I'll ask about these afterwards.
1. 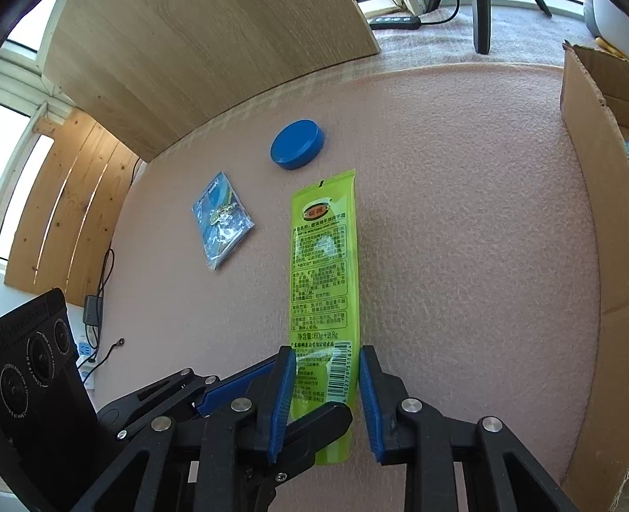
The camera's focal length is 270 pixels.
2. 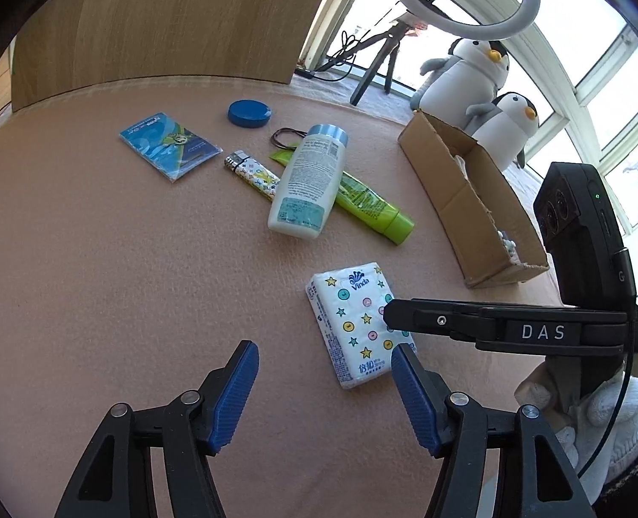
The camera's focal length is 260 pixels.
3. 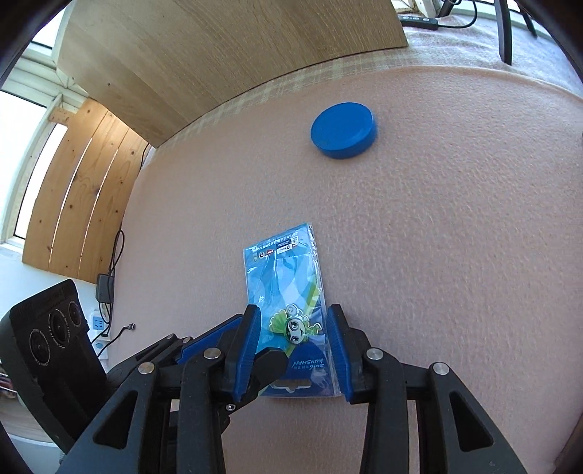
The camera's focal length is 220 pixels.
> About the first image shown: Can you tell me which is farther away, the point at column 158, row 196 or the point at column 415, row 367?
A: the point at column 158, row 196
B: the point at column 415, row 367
A
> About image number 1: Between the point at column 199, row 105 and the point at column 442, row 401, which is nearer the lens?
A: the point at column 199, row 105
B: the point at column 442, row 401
B
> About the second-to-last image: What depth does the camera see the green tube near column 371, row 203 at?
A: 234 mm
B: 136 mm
A
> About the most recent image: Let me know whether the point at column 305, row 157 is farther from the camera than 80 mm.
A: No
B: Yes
B
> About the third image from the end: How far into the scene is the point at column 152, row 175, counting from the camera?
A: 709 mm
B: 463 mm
B
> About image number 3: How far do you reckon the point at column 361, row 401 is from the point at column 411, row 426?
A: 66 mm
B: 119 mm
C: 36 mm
A
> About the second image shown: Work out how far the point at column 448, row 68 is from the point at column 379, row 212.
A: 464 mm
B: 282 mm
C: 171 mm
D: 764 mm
A
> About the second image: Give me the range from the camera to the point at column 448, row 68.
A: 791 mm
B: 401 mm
B
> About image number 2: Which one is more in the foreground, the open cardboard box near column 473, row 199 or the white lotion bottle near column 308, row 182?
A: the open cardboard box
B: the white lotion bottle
B
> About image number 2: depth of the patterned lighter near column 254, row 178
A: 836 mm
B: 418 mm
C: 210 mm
C
